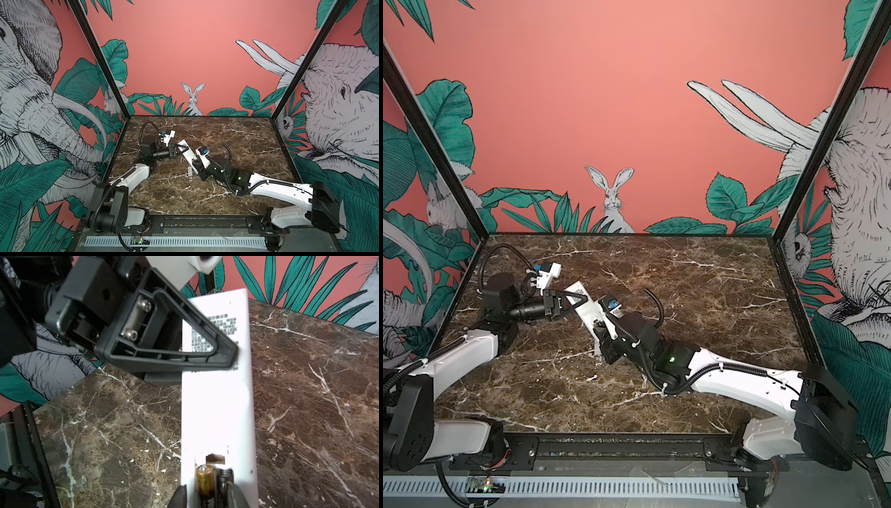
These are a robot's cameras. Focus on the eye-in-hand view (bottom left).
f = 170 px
Up or down from the gripper's aim in the wrist cam: how far to the remote located at (218, 411)?
Answer:
3.2 cm up.
How far in front of the end effector tip, along its axis, is the remote located at (218, 411)?
Answer:
About 3.1 cm.
Which side of the fingers is the remote located at (218, 411) on, and how far over?
Answer:
0.9 cm to the right.
